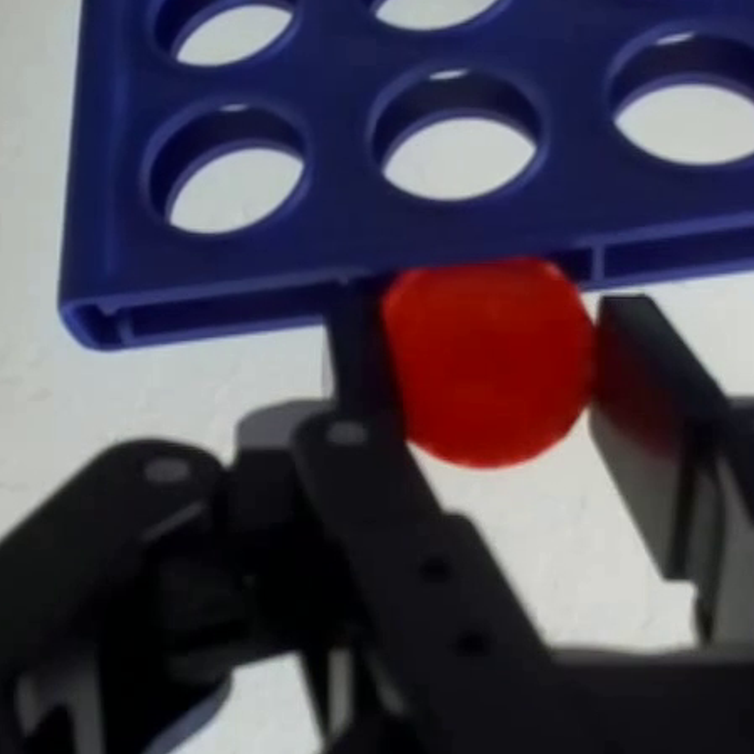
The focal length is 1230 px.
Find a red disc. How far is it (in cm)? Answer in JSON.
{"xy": [487, 371], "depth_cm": 16.2}
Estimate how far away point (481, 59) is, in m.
0.185
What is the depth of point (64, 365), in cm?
30.7
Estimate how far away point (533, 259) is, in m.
0.167
